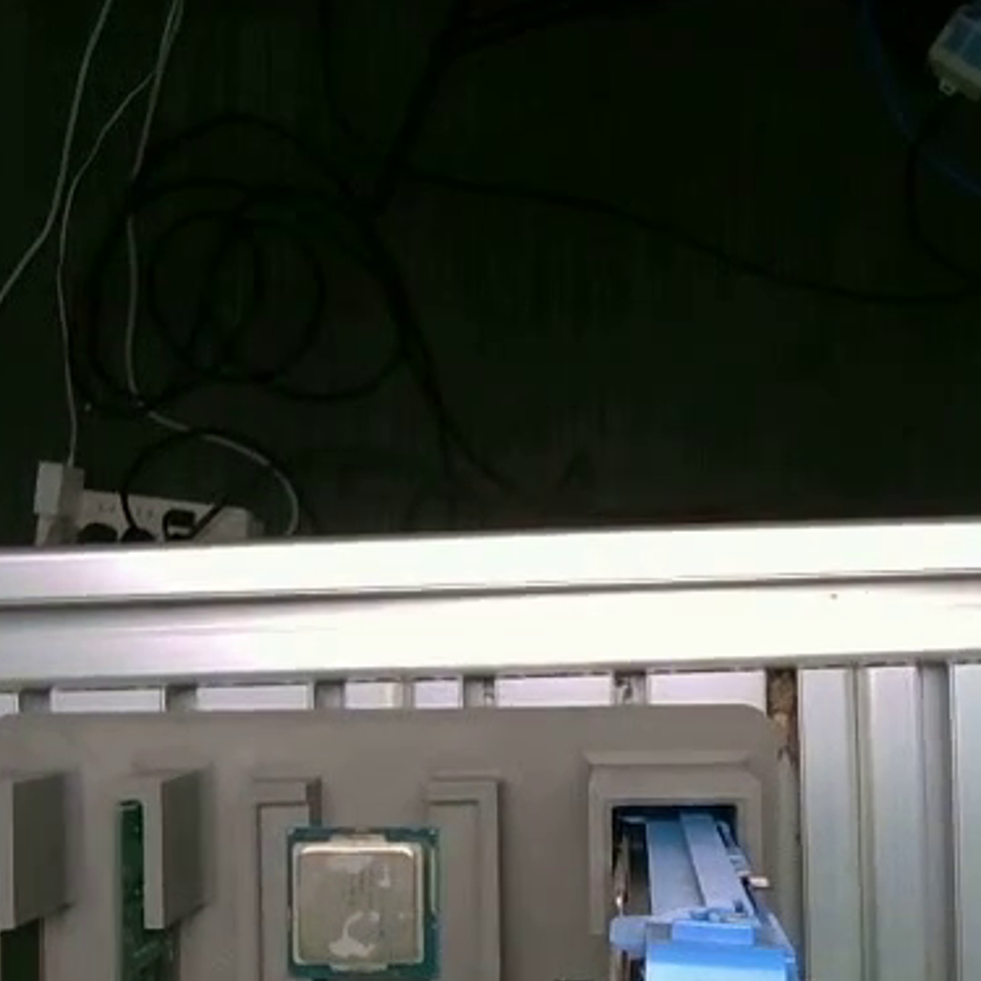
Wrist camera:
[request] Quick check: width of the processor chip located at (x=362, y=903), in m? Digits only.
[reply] 0.038
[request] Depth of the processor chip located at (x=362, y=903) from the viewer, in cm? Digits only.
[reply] 25.8
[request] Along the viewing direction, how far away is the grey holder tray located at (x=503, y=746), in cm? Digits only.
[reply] 27.0
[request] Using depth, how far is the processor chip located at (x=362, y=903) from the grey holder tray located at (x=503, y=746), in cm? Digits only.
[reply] 5.2
